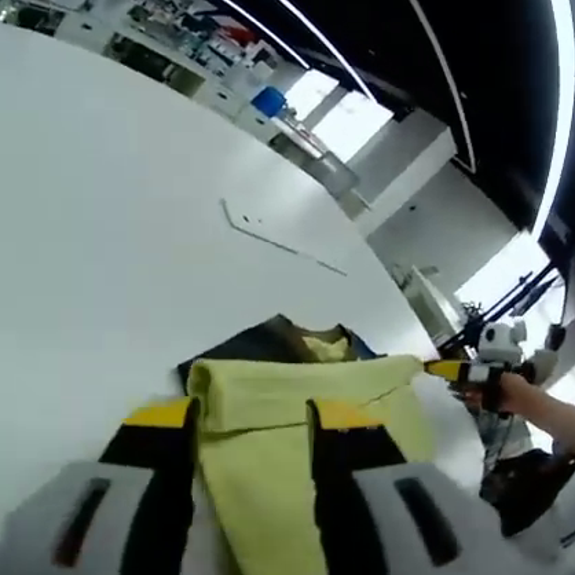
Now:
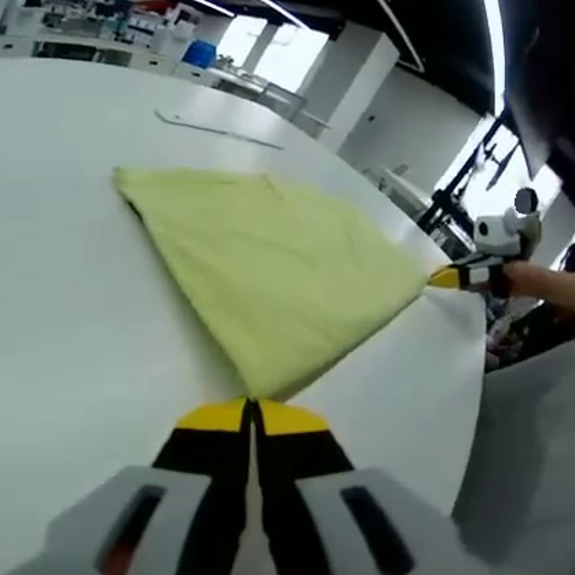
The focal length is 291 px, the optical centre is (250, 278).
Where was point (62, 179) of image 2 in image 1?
[77, 393]
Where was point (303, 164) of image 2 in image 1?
[363, 302]
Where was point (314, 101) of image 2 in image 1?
[364, 179]
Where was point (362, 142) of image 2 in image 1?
[397, 232]
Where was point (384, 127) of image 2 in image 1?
[423, 220]
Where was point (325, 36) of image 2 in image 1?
[389, 113]
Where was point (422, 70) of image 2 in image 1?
[474, 172]
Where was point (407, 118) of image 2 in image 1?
[447, 217]
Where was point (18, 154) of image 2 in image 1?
[8, 295]
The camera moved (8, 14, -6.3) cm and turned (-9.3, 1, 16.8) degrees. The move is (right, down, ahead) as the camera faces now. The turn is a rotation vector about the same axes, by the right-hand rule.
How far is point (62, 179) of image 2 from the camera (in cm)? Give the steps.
In image 1: (77, 393)
Lens distortion: too large to triangulate
Depth ≈ 18.8 cm
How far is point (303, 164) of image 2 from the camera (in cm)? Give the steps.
In image 1: (363, 302)
Lens distortion: too large to triangulate
Depth ≈ 56.8 cm
